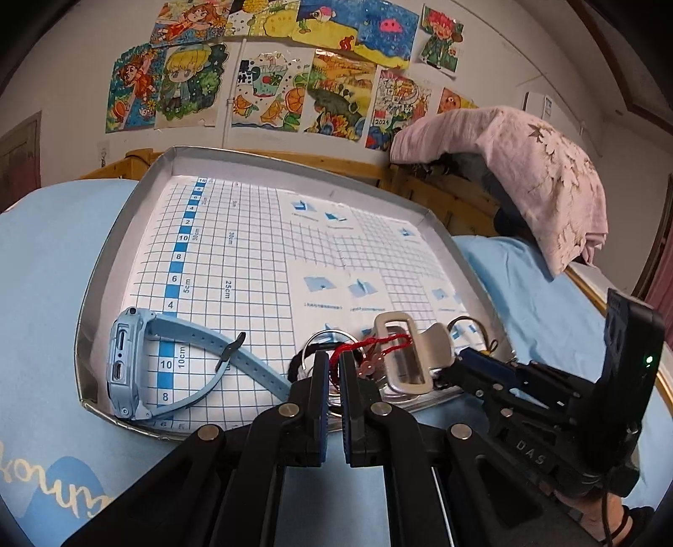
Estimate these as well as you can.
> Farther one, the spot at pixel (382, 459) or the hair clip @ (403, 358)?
The hair clip @ (403, 358)
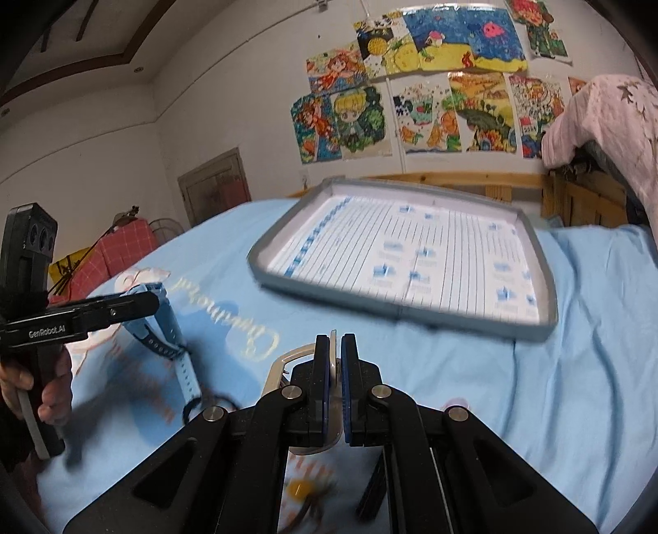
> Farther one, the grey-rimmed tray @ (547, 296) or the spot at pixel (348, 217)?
The spot at pixel (348, 217)
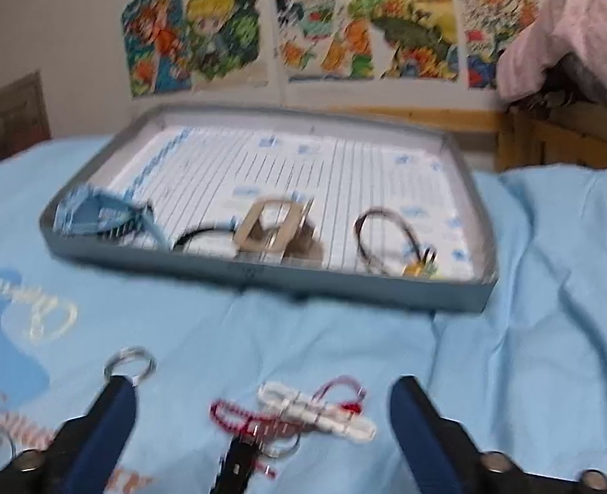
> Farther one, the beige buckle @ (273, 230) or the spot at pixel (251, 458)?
The beige buckle @ (273, 230)
